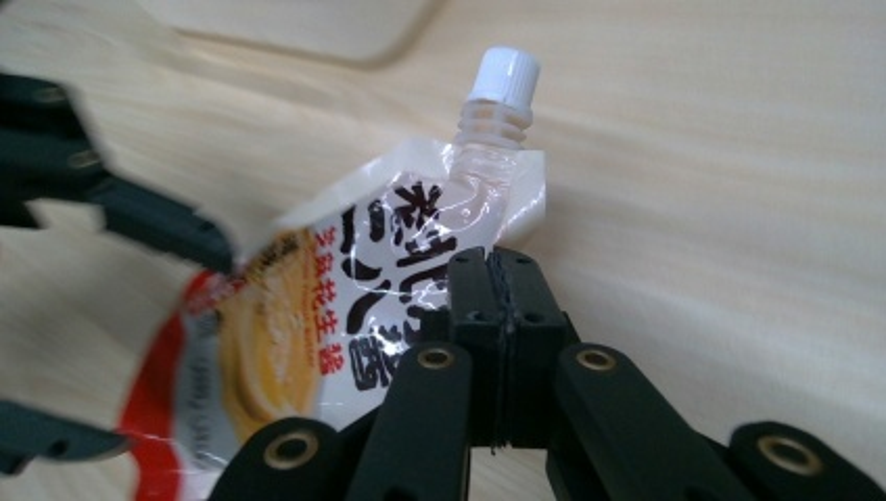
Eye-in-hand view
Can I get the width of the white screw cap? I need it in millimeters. about 13 millimetres
